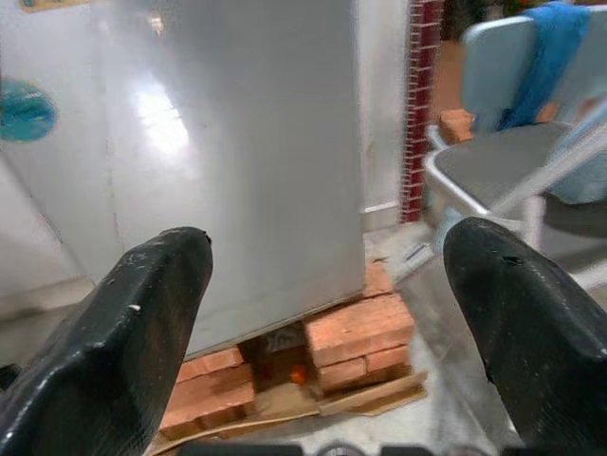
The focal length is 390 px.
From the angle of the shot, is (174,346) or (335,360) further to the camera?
(335,360)

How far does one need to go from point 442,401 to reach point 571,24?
2.569ft

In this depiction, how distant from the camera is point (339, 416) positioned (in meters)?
0.827

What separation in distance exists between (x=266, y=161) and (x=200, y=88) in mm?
129

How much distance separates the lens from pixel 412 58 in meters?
0.910

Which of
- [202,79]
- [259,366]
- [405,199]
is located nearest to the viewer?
[202,79]

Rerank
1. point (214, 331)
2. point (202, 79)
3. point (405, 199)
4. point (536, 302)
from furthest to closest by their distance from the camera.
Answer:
point (405, 199), point (214, 331), point (202, 79), point (536, 302)

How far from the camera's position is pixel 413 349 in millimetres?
914

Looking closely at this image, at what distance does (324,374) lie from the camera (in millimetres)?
782

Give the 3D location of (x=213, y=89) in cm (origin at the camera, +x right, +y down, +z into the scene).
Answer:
(-11.4, -17.1, 47.2)

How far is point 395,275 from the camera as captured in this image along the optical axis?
107.3cm

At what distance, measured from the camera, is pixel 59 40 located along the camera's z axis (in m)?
0.400

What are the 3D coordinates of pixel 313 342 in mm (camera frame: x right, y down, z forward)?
(13, 221, 757)

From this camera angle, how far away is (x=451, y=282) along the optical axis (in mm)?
101

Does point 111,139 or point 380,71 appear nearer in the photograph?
point 111,139

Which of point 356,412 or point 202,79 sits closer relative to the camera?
point 202,79

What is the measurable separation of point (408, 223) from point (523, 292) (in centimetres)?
118.6

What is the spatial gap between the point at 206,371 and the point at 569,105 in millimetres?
989

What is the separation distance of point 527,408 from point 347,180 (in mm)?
549

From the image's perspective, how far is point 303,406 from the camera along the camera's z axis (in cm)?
83.6

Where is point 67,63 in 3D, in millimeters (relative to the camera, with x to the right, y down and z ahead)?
(-259, -180, 413)

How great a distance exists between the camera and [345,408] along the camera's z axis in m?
0.813

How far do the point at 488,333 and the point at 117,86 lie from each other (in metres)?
0.478
